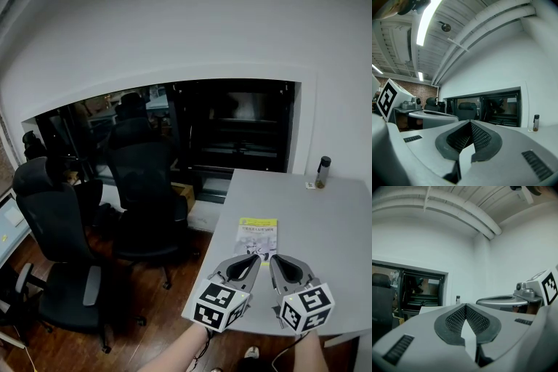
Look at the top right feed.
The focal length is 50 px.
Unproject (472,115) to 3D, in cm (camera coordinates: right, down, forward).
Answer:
(15.9, 47.1, 109.9)

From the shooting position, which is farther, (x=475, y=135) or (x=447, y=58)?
(x=447, y=58)

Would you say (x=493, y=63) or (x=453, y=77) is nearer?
(x=493, y=63)

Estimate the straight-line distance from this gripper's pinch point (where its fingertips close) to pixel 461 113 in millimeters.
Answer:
1209

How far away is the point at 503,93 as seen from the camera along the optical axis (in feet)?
3.280

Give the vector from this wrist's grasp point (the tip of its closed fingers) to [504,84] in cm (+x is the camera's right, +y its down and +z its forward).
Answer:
(65.3, -20.0, 68.4)

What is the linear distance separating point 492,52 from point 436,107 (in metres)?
1.647

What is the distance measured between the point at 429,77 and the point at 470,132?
4274mm

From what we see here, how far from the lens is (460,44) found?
40.78 inches

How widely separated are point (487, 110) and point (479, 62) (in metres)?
1.347

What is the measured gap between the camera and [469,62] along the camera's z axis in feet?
5.433

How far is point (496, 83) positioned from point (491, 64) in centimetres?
45.3

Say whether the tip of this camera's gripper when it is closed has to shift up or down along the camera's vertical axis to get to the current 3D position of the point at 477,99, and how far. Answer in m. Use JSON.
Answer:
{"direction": "down", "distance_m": 0.153}

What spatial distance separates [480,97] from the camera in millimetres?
1457

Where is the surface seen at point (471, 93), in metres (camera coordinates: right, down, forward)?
(0.150, 0.014, 1.372)

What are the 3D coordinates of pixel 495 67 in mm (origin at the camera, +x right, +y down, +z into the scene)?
(609, -513, 948)

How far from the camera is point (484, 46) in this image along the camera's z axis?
123.1 cm

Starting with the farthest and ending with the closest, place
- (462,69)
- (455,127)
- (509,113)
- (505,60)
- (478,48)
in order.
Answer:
(462,69) → (478,48) → (509,113) → (505,60) → (455,127)

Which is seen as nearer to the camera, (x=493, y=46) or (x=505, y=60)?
(x=505, y=60)

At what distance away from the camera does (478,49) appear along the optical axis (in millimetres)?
1359

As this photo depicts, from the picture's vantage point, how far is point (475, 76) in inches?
52.94

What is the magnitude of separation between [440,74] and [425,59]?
3.148 feet

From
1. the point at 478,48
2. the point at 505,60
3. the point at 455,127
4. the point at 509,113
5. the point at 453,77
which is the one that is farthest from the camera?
the point at 453,77

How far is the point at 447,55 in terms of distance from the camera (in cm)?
134.3

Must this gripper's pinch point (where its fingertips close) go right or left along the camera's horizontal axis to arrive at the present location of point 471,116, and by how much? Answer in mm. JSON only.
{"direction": "right", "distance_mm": 140}

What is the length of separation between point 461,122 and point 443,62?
197.6cm

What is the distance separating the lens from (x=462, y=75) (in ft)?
6.014
